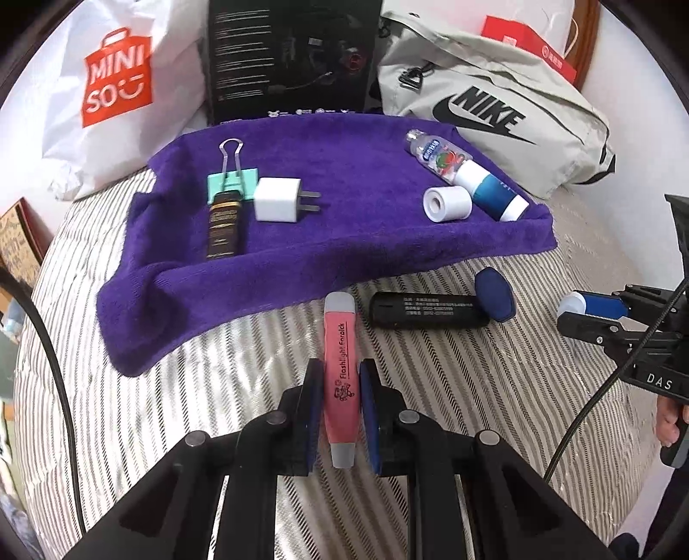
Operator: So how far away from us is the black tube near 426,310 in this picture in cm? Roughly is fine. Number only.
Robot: 15
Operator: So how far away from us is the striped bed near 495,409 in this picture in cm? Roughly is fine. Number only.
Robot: 13
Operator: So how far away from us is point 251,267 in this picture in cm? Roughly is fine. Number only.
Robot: 12
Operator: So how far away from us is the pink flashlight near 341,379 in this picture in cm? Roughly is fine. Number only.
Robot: 11
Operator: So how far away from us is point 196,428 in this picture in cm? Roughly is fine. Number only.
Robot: 11
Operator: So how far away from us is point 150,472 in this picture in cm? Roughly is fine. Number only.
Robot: 5
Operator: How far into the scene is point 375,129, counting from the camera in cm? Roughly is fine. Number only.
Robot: 27
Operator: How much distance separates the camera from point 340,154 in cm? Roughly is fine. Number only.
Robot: 25
